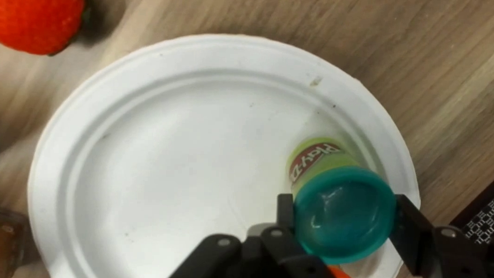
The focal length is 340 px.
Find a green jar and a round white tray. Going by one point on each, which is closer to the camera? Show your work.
Green jar: pixel (323, 158), depth ≈ 16.7 cm
Round white tray: pixel (176, 161), depth ≈ 19.5 cm
Comparison: 16.7 < 19.5
Closer to the camera: green jar
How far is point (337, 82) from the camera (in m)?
0.166
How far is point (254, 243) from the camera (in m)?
0.126
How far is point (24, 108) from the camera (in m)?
0.180
